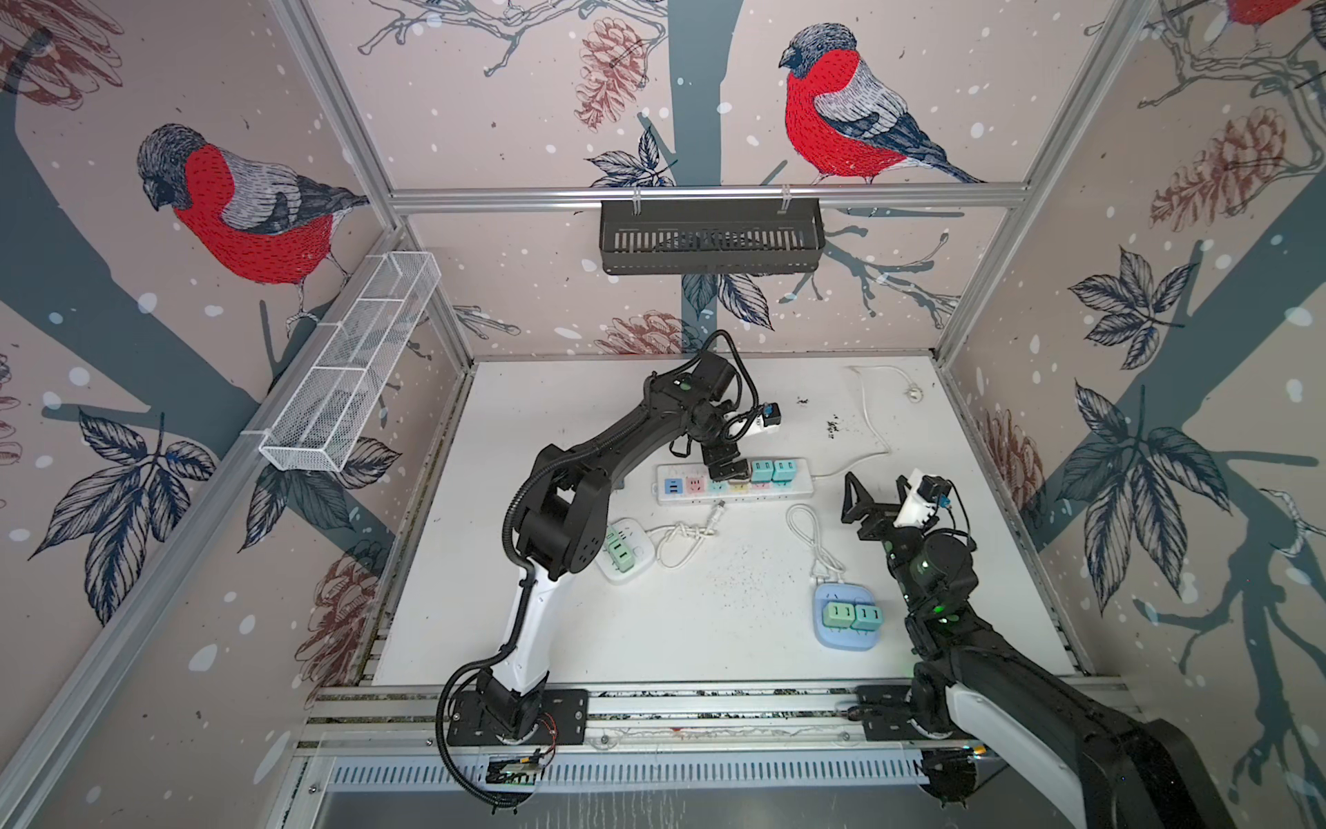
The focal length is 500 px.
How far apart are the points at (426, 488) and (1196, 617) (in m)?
1.276
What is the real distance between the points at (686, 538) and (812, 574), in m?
0.230
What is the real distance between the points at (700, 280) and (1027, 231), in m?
0.650
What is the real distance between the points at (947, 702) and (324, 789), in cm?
85.5
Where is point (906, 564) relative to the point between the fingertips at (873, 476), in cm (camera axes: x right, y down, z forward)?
0.0, 10.4, -12.0
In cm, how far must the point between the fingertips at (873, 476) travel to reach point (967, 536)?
18.6
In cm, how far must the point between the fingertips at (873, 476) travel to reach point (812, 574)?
20.9
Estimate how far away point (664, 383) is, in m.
0.726
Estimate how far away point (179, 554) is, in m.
0.539
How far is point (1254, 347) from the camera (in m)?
0.563
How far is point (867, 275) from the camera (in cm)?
111.9
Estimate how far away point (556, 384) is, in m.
1.200
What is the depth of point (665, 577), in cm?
89.0
